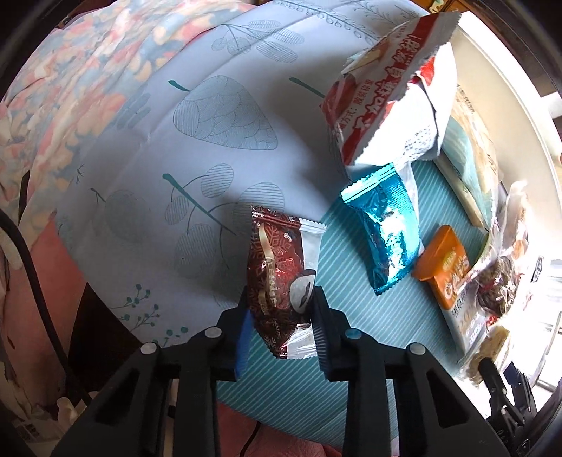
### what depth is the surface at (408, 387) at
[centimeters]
~4.9 cm

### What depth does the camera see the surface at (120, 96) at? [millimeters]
~137 mm

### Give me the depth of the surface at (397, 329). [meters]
~0.144 m

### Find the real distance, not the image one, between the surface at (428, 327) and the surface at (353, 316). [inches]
~3.2 in

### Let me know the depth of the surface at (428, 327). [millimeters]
~146 mm

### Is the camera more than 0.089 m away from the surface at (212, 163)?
Yep

